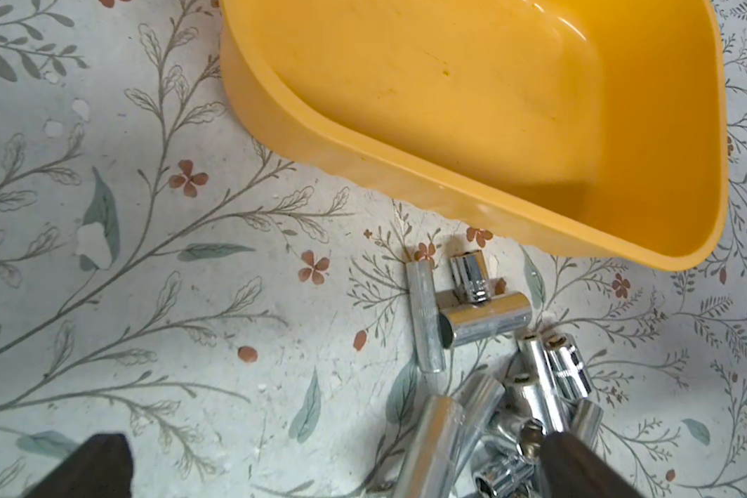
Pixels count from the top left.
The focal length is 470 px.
Aiming the tool tip at the shallow yellow plastic storage box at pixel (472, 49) without moving forward requires 0.07 m right and 0.04 m up.
To reach the metal socket at pixel (421, 488), the hand has to go right.
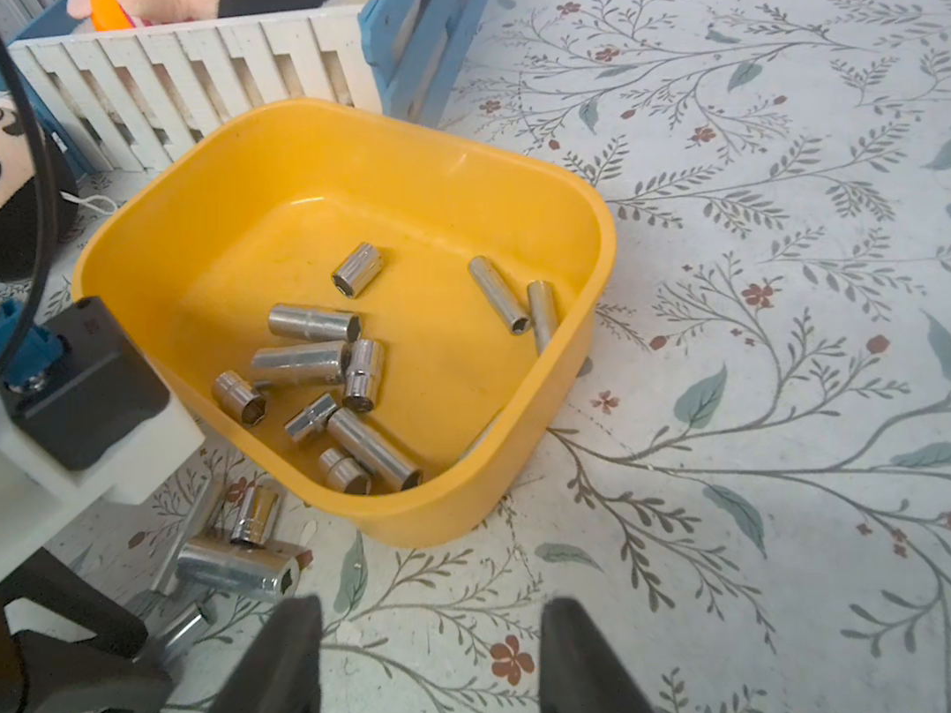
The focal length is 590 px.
To reach the storage box at pixel (312, 177), the hand has to go left.
